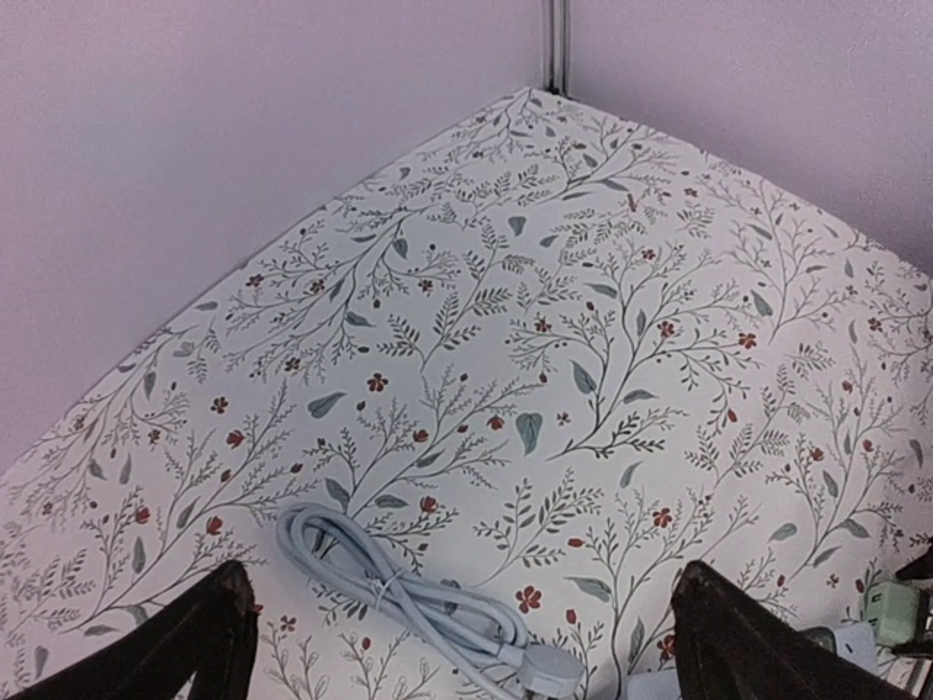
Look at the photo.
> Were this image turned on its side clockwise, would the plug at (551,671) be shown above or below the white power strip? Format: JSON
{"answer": "above"}
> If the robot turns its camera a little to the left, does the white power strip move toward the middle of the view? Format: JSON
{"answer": "no"}
